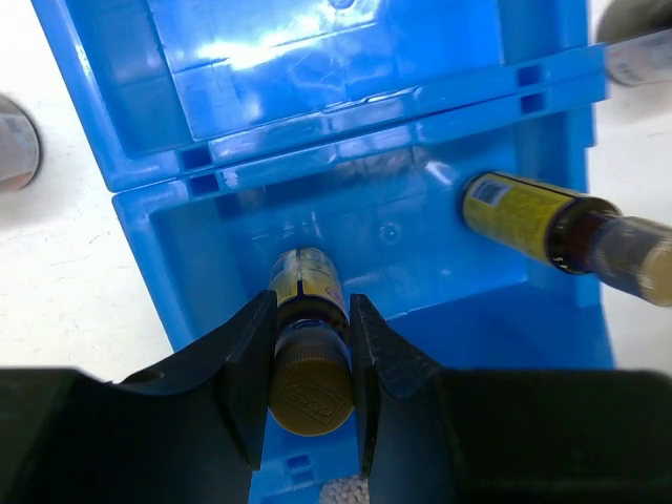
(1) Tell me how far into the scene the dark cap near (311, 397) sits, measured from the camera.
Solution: From the viewpoint of this photo, the dark cap near (311, 397) is 12.7 centimeters away.
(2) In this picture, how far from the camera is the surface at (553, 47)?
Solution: Along the camera's viewing axis, the surface at (553, 47) is 21.8 centimeters out.
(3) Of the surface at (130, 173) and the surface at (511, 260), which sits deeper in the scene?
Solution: Of the pair the surface at (130, 173) and the surface at (511, 260), the one farther out is the surface at (511, 260).
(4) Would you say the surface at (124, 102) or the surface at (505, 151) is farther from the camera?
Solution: Checking the surface at (124, 102) against the surface at (505, 151), the farther from the camera turns out to be the surface at (505, 151).
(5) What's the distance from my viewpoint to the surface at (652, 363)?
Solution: From the lens, the surface at (652, 363) is about 34.2 centimeters away.
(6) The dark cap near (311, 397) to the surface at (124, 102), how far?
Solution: The surface at (124, 102) lies at a distance from the dark cap near (311, 397) of about 13.9 centimeters.
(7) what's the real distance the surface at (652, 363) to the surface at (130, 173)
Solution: Measured point to point, the surface at (652, 363) and the surface at (130, 173) are 41.2 centimeters apart.
